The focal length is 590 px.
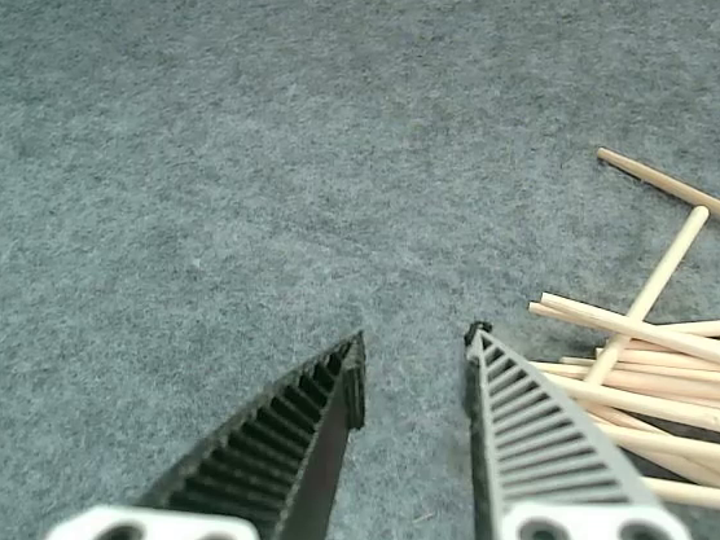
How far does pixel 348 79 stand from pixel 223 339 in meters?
0.140

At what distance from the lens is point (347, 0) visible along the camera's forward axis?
0.311m

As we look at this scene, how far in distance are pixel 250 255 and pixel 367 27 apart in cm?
14.5

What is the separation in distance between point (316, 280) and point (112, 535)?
5.98 inches

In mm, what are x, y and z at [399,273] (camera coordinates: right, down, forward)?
(15, 1, 227)

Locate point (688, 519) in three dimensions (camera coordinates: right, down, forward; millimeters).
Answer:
(103, 78, 185)

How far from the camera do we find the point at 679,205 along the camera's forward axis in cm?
24.0

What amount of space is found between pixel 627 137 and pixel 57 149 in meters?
0.253

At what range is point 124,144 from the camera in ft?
0.867

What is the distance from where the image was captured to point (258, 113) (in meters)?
0.270

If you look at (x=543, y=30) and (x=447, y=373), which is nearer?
(x=447, y=373)

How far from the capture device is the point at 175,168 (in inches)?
10.01

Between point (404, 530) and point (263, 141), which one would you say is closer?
point (404, 530)

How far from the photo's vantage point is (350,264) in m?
0.228

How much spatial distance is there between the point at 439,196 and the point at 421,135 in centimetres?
3.4

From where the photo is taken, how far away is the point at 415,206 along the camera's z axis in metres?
0.241

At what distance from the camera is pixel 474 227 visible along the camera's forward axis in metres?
0.237

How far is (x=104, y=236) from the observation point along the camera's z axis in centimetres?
23.8

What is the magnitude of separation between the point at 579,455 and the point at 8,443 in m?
0.185

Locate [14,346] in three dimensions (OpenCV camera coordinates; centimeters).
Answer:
(-12.3, 2.7, 21.4)

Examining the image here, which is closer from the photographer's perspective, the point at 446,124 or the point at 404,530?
the point at 404,530
